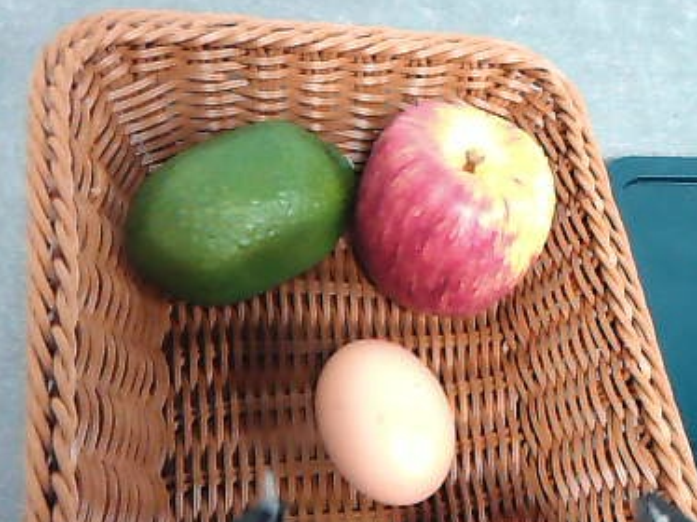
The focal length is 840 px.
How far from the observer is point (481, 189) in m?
0.280

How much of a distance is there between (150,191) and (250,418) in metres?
0.084

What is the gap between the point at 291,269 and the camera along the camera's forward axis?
304mm

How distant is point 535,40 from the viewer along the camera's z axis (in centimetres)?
43.6

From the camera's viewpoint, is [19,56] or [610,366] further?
[19,56]

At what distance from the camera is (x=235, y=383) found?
30.7cm

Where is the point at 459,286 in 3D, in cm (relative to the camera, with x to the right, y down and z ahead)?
(3.8, 0.9, 29.2)

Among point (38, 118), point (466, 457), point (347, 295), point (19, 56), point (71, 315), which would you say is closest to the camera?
point (71, 315)

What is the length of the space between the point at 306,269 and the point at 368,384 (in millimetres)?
58

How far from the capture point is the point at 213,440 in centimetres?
29.6

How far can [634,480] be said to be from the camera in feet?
0.888

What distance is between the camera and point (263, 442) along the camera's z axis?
298 millimetres

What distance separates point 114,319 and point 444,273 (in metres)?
0.107

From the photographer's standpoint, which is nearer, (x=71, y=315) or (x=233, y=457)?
(x=71, y=315)

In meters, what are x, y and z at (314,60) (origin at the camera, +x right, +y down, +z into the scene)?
(-0.012, -0.074, 0.327)

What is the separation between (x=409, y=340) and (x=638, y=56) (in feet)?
0.739

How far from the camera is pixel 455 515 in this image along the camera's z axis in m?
0.296

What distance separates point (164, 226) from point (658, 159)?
0.803 ft

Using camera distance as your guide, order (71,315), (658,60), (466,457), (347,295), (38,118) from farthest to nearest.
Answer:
(658,60) > (347,295) > (466,457) > (38,118) > (71,315)

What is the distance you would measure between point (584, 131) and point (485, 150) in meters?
0.056

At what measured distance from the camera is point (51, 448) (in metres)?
0.235

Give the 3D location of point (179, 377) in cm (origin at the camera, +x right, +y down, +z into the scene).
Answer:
(-5.8, 4.1, 30.4)

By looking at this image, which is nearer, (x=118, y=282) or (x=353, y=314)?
(x=118, y=282)
